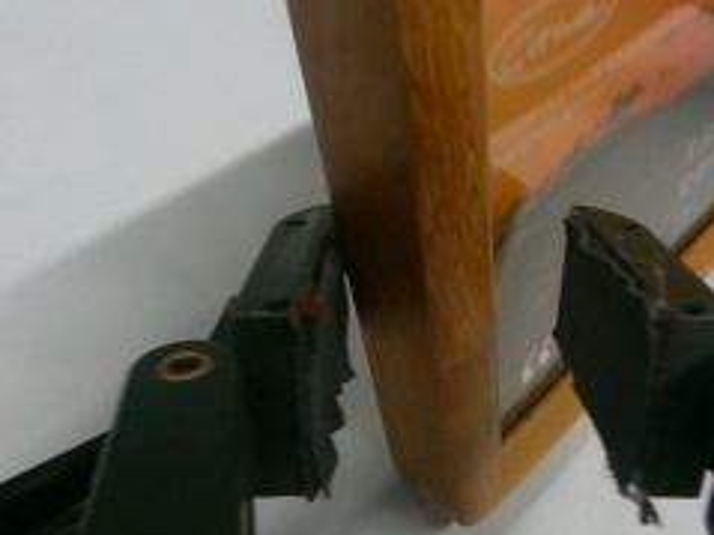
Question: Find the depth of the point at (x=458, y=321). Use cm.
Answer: It's roughly 8.6 cm from the lens.

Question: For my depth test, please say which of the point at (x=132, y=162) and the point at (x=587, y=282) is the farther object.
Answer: the point at (x=132, y=162)

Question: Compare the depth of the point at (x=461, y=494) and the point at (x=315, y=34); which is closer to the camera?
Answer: The point at (x=315, y=34), it seems.

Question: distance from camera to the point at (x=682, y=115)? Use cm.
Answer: Depth: 13.5 cm.

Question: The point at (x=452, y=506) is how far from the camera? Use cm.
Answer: I'd say 12.2 cm.

